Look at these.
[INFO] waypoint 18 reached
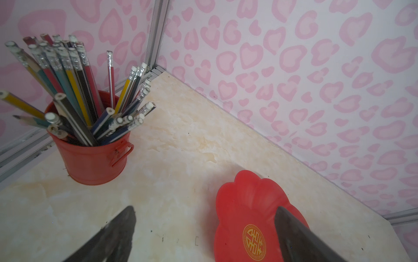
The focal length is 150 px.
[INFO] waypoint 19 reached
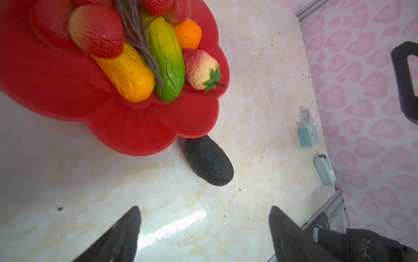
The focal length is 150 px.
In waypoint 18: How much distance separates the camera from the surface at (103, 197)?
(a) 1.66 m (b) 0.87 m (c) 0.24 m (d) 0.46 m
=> c
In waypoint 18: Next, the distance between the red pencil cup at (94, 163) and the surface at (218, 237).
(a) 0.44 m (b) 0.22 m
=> b
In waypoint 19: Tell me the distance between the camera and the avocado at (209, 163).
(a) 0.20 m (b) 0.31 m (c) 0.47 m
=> a
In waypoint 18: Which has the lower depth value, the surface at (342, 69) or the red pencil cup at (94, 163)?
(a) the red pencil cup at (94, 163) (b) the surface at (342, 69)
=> a
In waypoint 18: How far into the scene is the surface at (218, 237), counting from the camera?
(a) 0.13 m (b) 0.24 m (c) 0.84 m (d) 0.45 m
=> b
